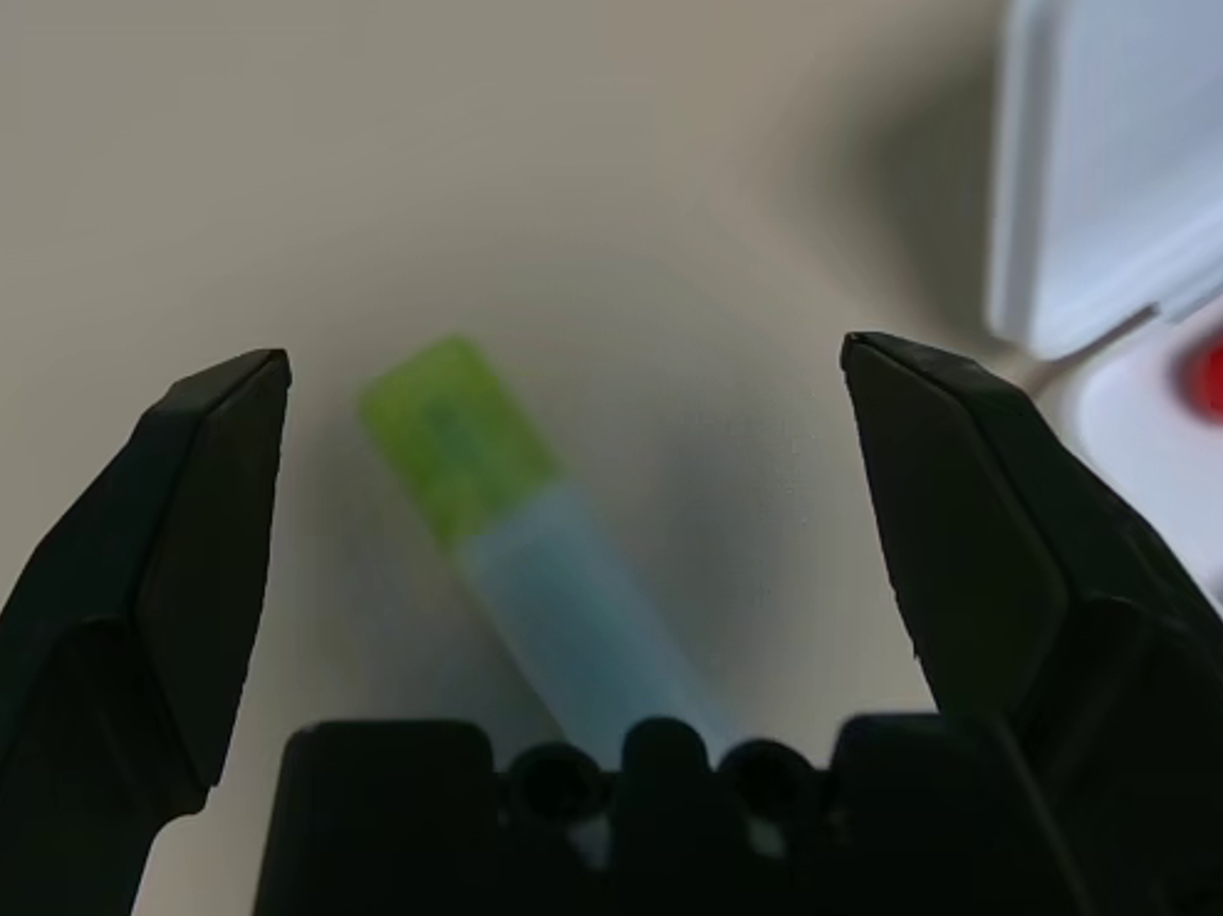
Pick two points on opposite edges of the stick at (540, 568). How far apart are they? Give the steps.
Real span ≈ 2.6 cm
Opposite edges: (479, 607), (600, 530)
Span in pixels = √((600 − 479)² + (607 − 530)²) = 143 px
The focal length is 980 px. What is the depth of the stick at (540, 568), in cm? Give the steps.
Depth = focal length × real span / span in pixels = 980 × 2.6 / 143 = 17.8 cm
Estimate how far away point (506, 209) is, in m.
0.210
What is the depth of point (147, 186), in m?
0.218
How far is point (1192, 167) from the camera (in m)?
0.169
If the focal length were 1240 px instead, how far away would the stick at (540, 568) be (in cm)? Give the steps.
Depth = focal length × real span / span in pixels = 1240 × 2.6 / 143 = 22.5 cm
